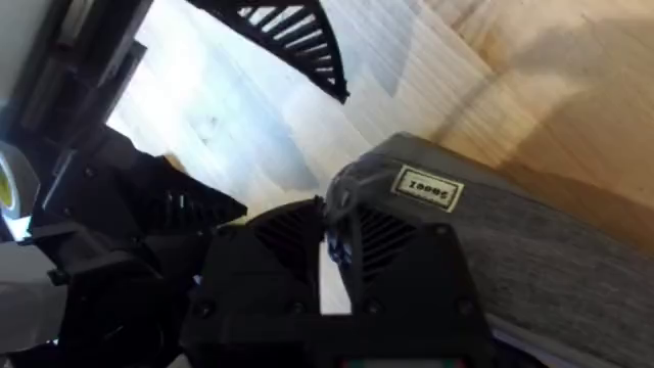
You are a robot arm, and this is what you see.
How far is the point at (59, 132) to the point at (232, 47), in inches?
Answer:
7.2
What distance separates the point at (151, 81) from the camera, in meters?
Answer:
0.390
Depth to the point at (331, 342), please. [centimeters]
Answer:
9.8
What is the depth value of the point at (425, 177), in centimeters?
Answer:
22.0
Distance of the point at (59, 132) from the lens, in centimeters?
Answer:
17.0
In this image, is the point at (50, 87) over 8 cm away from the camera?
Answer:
yes
